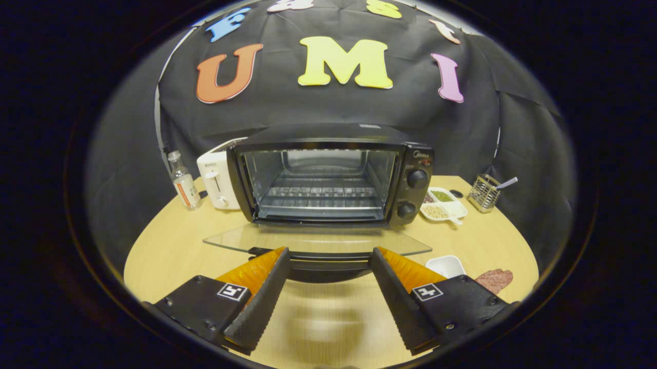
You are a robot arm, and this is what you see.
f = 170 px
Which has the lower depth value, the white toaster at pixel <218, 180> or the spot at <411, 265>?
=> Pretty sure it's the spot at <411, 265>.
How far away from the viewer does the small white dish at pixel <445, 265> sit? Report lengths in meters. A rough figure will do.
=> It's 0.20 m away.
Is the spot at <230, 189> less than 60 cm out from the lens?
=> yes
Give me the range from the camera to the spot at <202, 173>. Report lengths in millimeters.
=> 299 mm from the camera.
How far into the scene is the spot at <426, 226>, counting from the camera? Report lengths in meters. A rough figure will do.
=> It's 0.33 m away.
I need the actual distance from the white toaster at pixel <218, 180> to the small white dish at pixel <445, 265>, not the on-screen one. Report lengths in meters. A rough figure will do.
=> Somewhere around 0.50 m.
